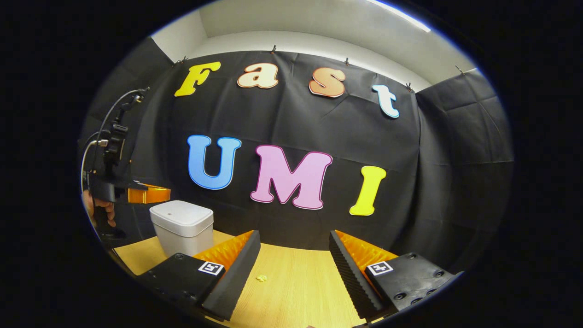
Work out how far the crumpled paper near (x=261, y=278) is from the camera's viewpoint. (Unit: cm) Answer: 42.0 cm.
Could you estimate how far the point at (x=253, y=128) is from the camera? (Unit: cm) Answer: 65.2 cm.
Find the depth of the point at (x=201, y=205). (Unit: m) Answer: 0.665 m.
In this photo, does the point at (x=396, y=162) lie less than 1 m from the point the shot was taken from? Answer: Yes.
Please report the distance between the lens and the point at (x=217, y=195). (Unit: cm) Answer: 66.0 cm.
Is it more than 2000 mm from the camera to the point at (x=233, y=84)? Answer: No.
